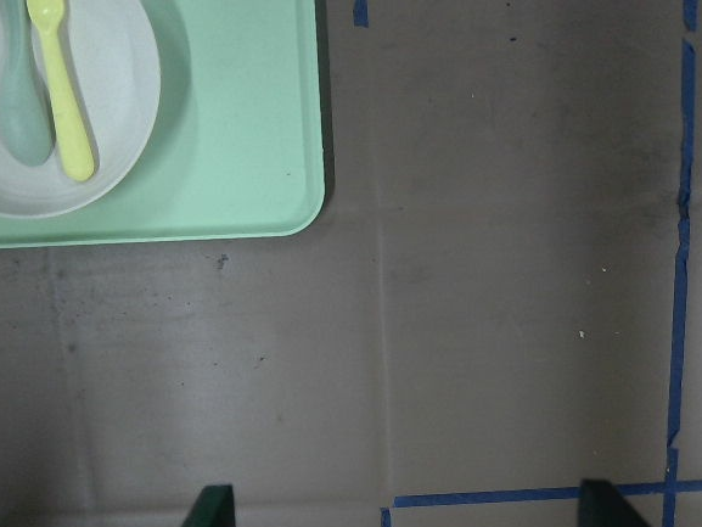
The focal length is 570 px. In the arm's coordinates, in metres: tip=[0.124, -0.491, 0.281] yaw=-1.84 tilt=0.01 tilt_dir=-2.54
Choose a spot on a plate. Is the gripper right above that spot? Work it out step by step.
Plate: at (108, 37)
Going straight down, the gripper lands at: (378, 328)
Error right in the picture ≈ -0.187 m
Error up in the picture ≈ 0.218 m
Picture right, in the arm's axes = (cos(yaw), sin(yaw)) = (cos(-1.84), sin(-1.84)) = (-0.266, -0.964)
Picture up, in the arm's axes = (-sin(yaw), cos(yaw)) = (0.964, -0.266)
Move = error right × picture right + error up × picture up = -0.187 × (-0.266, -0.964) + 0.218 × (0.964, -0.266) = (0.260, 0.122) m
New position = tip + move = (0.124, -0.491) + (0.260, 0.122) = (0.384, -0.369) m
Length of the move = √(0.260² + 0.122²) = 0.287 m
Lined up (within 0.02 m)? 0.287 ≥ 0.02, so no
